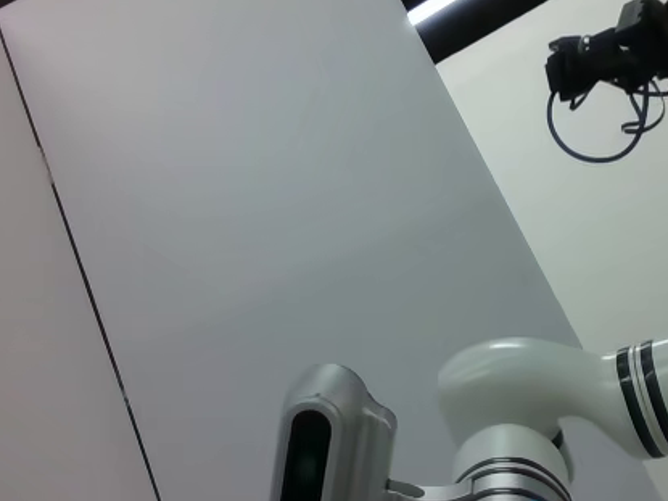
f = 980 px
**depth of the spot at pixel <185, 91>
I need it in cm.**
101.3 centimeters

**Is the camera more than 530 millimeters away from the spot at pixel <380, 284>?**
yes

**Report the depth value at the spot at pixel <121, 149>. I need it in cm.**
102.3 centimeters

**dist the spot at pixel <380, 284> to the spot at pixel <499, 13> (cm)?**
375.9 centimeters

